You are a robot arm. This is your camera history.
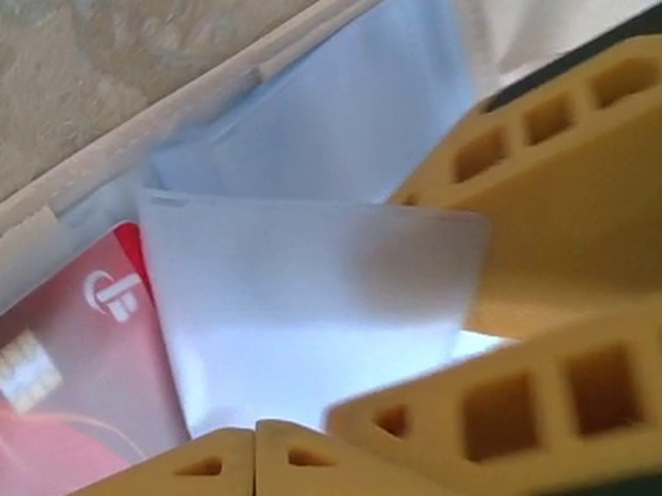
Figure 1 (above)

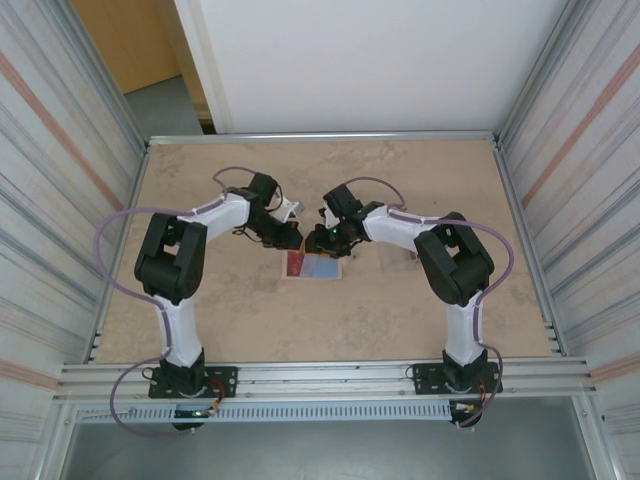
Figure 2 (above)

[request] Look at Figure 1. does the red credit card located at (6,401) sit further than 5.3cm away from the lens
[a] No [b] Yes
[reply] b
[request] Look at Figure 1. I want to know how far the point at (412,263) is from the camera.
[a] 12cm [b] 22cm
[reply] a
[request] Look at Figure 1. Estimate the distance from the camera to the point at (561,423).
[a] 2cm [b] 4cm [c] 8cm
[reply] c
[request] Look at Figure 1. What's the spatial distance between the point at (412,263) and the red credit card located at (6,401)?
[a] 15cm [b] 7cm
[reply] b
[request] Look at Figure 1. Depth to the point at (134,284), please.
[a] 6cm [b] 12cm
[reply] b
